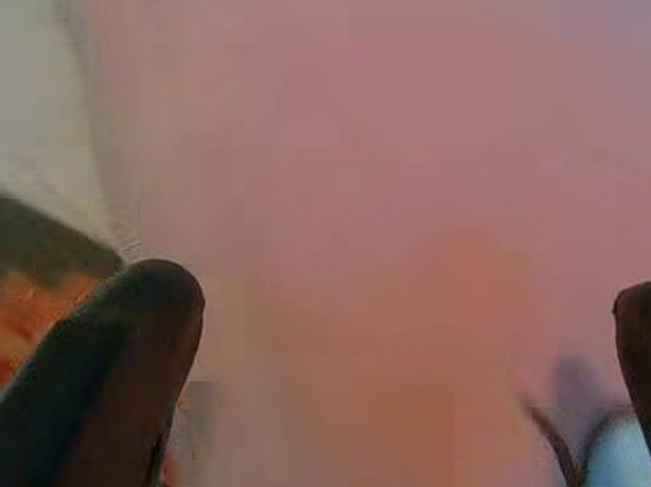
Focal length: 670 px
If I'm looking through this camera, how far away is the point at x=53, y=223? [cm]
Around 25.4cm.
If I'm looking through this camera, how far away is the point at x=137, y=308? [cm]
Around 8.4cm.
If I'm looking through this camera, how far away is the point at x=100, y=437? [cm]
Around 6.8cm.
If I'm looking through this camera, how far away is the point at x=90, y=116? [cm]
Around 28.1cm.
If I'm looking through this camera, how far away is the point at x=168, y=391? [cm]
Around 9.1cm.
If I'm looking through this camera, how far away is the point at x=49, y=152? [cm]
Around 27.6cm.
